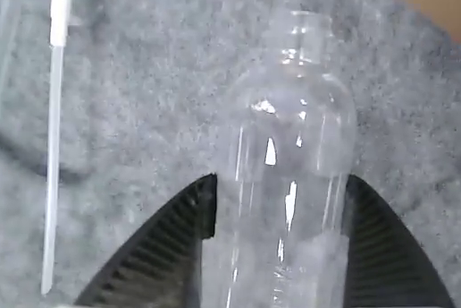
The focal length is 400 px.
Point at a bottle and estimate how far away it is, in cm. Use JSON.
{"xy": [276, 252], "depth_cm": 14.2}
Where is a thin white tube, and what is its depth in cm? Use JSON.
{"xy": [54, 120], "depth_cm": 13.7}
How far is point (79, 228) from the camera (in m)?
0.14
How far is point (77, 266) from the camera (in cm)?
14.7
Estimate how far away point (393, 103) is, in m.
0.14
